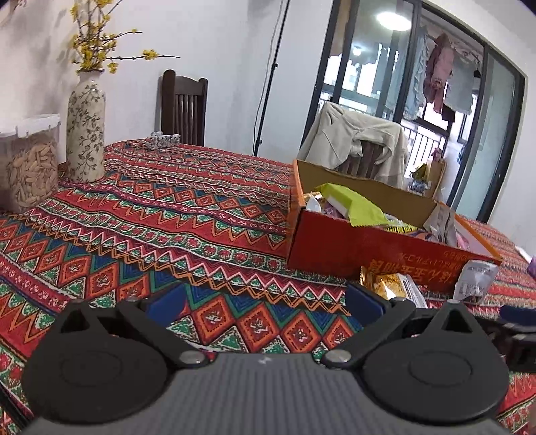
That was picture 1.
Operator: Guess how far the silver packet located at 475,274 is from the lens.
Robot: 23.8 cm
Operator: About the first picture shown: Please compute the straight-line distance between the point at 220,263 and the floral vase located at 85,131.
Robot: 31.0 cm
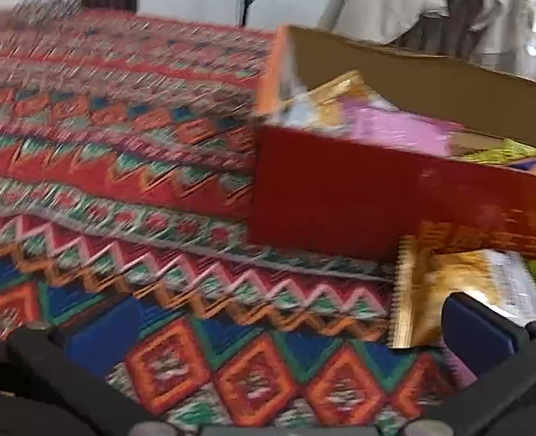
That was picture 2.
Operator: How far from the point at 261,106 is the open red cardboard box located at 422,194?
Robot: 8.9 cm
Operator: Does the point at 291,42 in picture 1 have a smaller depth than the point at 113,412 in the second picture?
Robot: No
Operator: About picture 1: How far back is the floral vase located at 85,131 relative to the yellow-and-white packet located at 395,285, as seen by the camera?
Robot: 7.8 cm
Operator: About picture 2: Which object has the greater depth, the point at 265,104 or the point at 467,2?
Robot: The point at 467,2
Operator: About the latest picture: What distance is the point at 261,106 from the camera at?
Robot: 22.2 cm
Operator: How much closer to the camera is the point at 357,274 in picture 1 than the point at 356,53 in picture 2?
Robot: 14.3 cm
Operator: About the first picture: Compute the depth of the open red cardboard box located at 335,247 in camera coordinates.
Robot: 24.6 cm
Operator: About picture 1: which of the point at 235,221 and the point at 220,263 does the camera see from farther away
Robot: The point at 235,221
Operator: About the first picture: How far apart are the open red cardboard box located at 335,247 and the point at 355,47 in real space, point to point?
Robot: 213.3 cm
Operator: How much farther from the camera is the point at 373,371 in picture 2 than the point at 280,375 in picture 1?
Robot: 13.8 cm
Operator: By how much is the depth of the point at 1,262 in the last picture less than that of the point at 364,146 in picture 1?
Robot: 94.3 cm
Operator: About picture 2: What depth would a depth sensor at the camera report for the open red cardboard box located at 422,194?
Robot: 22.1 cm
